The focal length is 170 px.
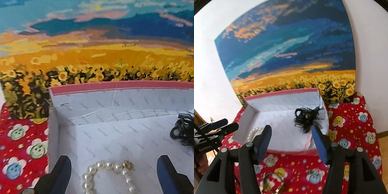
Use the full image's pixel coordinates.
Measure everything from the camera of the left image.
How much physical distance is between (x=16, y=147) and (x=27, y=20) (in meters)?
0.201

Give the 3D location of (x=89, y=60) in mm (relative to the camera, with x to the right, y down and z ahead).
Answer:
(-12, -57, 258)

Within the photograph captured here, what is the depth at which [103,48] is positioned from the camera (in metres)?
0.249

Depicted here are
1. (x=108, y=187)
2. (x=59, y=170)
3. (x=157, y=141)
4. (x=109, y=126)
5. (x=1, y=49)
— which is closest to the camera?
(x=59, y=170)

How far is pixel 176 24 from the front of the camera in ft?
0.761

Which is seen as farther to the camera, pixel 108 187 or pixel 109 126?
pixel 109 126

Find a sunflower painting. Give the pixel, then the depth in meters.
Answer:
(120,26), 0.231 meters

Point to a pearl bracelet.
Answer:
(108, 185)

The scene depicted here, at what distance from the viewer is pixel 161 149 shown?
0.251m

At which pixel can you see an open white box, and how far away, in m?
(137, 105), 0.284 m

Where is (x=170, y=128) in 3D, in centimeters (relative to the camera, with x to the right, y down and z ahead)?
(13.6, 5.6, 28.6)

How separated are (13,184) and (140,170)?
0.192m

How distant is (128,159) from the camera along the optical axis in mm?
238

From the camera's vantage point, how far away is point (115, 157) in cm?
24.1

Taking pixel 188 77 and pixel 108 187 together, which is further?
pixel 188 77

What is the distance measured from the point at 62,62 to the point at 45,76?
0.038 meters

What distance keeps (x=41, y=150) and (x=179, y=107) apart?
265 mm

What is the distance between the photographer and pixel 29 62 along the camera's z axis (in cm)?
24.7

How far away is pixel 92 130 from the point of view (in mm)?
282

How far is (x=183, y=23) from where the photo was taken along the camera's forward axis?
23.0 cm
